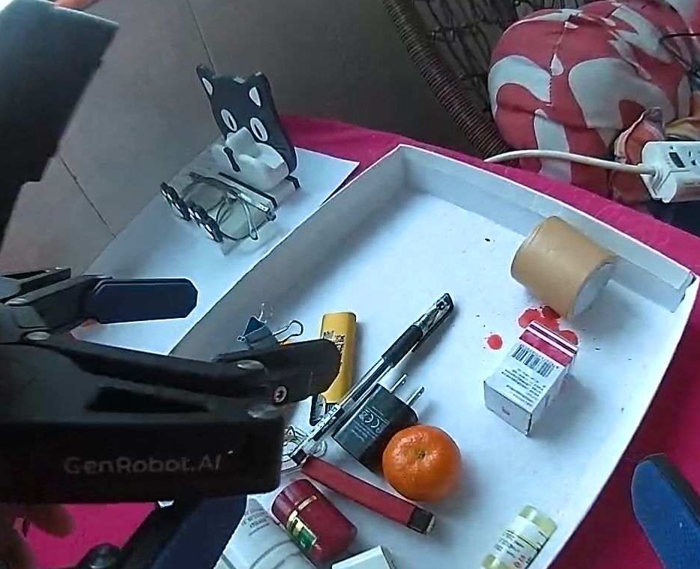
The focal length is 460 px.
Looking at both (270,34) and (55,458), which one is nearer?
(55,458)

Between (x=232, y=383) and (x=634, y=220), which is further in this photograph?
(x=634, y=220)

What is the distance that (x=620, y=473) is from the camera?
207 millimetres

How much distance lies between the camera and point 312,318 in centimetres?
32.7

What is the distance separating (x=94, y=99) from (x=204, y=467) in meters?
0.436

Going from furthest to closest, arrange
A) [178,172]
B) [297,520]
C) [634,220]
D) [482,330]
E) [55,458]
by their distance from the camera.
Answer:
1. [178,172]
2. [634,220]
3. [482,330]
4. [297,520]
5. [55,458]

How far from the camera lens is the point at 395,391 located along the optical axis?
27.0 cm

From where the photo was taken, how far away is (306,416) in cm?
28.1

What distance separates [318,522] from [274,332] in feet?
0.484

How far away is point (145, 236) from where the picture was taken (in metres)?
0.450

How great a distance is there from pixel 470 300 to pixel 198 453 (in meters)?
0.243

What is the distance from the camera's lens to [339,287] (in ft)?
1.111

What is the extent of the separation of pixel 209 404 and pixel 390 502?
6.20 inches

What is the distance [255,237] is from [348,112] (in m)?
0.345

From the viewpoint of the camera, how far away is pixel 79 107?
377 mm

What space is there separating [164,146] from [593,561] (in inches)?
20.75

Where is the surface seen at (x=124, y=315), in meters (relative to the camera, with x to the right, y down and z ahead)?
(-0.098, 0.011, 0.183)

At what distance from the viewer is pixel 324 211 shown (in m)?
0.343

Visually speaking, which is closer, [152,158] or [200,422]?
[200,422]

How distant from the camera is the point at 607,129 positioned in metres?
0.338

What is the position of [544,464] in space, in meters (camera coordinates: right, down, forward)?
(0.104, 0.099, 0.224)

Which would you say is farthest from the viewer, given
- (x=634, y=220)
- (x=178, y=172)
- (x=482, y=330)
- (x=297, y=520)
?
(x=178, y=172)

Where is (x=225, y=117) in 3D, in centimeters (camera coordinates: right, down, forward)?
(-12.6, -16.2, 42.3)
